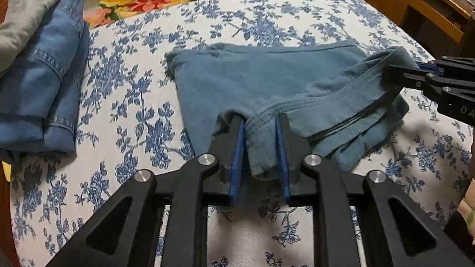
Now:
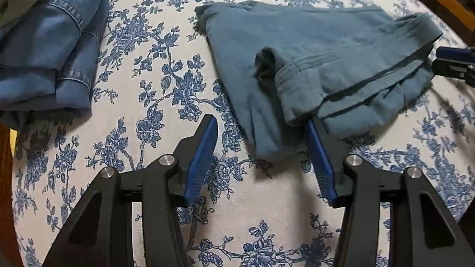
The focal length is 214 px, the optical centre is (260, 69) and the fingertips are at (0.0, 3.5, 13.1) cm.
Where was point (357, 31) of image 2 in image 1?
[325, 73]
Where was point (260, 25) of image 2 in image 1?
[226, 73]
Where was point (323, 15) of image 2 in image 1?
[291, 56]
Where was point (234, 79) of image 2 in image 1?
[198, 133]
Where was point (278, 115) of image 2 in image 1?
[242, 167]
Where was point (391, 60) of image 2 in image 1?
[356, 107]
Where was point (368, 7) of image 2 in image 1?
[340, 43]
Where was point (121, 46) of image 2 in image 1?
[100, 88]
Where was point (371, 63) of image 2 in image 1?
[335, 112]
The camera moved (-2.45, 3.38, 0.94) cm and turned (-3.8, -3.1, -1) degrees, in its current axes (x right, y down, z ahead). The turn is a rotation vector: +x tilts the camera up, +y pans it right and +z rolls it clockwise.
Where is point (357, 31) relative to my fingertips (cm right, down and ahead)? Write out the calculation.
In image 1: (325, 73)
Lens distortion: too large to triangulate
Estimated depth ~ 22.7 cm
Right of the camera ~ 11.3 cm
Down from the camera ~ -4.5 cm
From the fingertips = (right, down, depth) - fingertips = (11.3, -4.5, 22.7) - (0.0, 3.5, 13.1) = (11.3, -8.0, 9.6) cm
Is that point where the fingertips would close? no
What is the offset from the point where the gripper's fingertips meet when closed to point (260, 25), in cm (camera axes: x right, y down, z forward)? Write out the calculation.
In image 1: (226, 73)
Lens distortion: small
Corrected for the turn = (226, 73) rotated by (3.8, 3.1, 1) degrees = (238, 58)
Disparity in y = 58 - 25 = 33 px
Pixels from centre = 58 - 69 = -11 px
Depth = (focal length * move down - pixels from centre * move ahead) / disparity = (214 * 3.38 - (-11) * 0.94) / 33 = (723.32 - (-10.34)) / 33 = 733.66 / 33 = 22.2 cm
Right of the camera = (x - centre x) * depth / focal length = (260 - 260) * 22.2 / 214 = 0.0 cm
Down from the camera = (y - centre y) * depth / focal length = (25 - 69) * 22.2 / 214 = -4.6 cm
From the fingertips = (right, down, depth) - fingertips = (0.0, -4.6, 22.2) - (0.0, 3.5, 13.1) = (0.0, -8.1, 9.1) cm
Is that point where the fingertips would close? no
